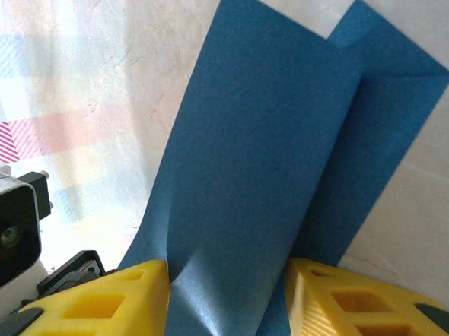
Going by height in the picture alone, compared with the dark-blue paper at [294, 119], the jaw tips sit lower.
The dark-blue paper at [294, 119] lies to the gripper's right.
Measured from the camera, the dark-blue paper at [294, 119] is 7.2 centimetres away.
